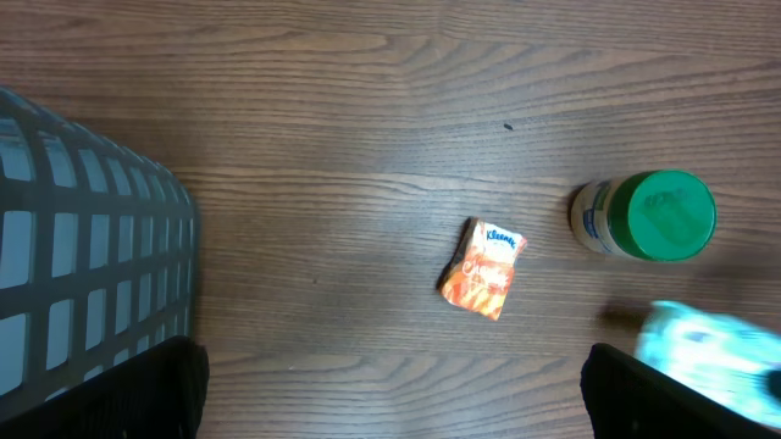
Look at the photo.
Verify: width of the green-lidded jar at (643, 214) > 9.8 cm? no
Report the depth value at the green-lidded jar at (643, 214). 10.9 in.
